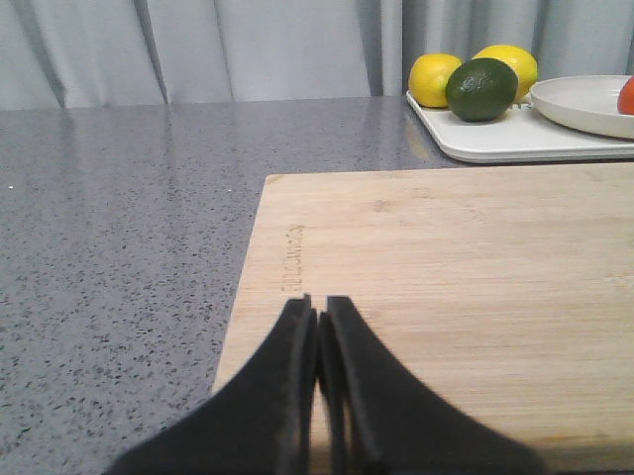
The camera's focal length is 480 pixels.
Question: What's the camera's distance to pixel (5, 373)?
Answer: That's 8.4 inches.

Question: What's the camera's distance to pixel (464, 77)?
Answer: That's 19.6 inches.

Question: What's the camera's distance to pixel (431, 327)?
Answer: That's 8.1 inches.

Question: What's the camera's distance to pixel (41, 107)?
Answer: That's 26.0 inches.

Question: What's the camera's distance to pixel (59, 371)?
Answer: That's 8.4 inches.

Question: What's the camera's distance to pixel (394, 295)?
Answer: That's 9.0 inches.

